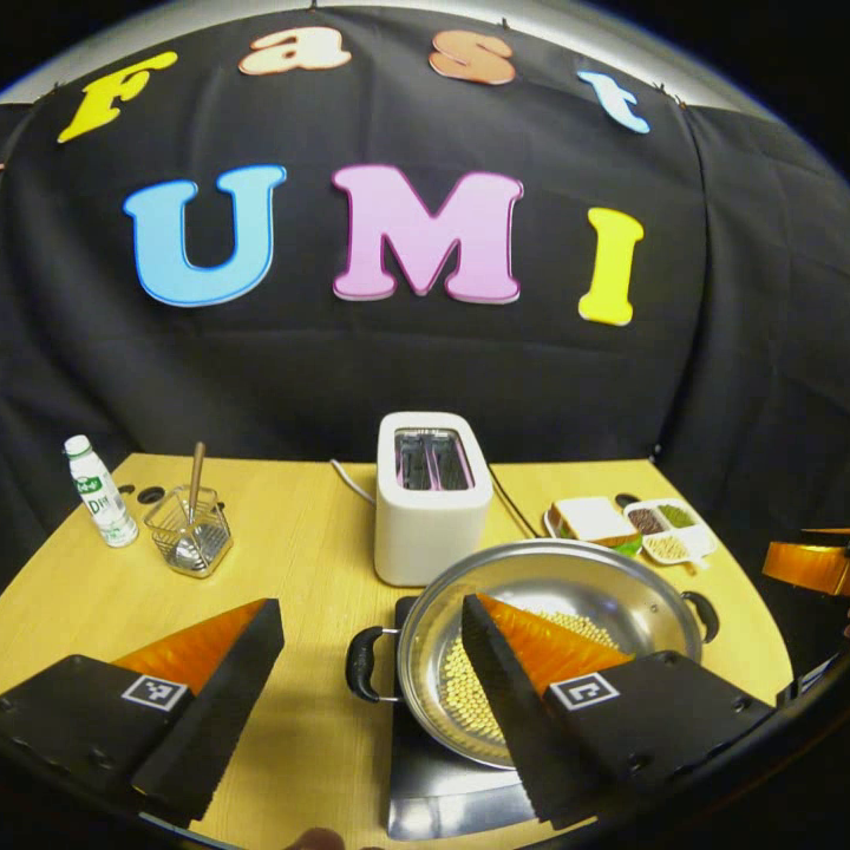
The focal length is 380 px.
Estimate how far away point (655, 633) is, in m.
0.236
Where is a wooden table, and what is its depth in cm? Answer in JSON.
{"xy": [124, 602], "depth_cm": 36.7}
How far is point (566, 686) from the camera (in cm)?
6.4
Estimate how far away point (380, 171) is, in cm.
54.2
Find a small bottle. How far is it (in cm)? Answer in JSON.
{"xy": [98, 508], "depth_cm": 42.6}
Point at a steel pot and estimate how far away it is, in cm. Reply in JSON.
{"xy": [561, 576], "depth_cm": 32.3}
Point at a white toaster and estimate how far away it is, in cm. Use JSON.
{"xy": [432, 496], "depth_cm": 36.6}
